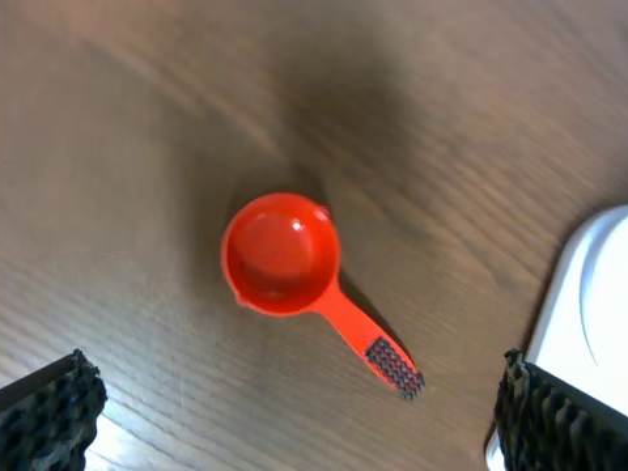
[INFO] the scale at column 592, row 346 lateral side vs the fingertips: right
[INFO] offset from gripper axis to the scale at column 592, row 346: 7 inches right, 4 inches down
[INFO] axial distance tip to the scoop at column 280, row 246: 6 inches
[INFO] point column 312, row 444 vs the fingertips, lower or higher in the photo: lower
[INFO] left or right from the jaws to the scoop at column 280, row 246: left
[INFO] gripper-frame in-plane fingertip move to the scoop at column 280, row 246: 1 inch left; 2 inches down
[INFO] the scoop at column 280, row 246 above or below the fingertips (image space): above
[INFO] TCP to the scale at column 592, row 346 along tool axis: 6 inches
